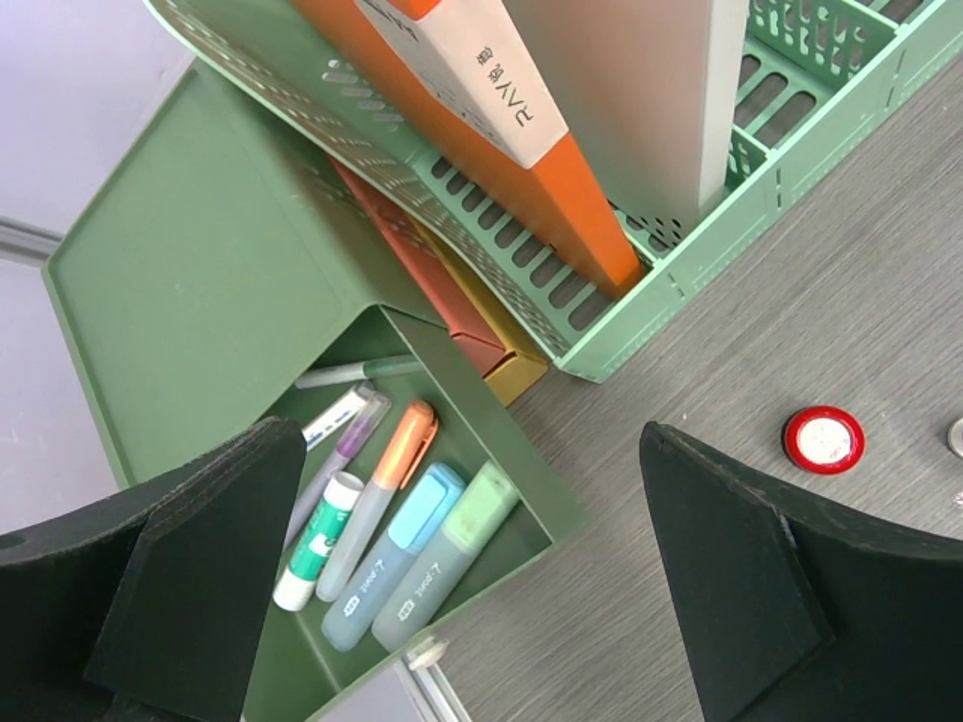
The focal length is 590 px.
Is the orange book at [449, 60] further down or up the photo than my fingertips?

up

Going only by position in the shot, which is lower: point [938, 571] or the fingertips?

point [938, 571]

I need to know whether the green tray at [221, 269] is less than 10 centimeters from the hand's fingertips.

no

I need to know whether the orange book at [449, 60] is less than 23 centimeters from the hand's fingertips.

yes

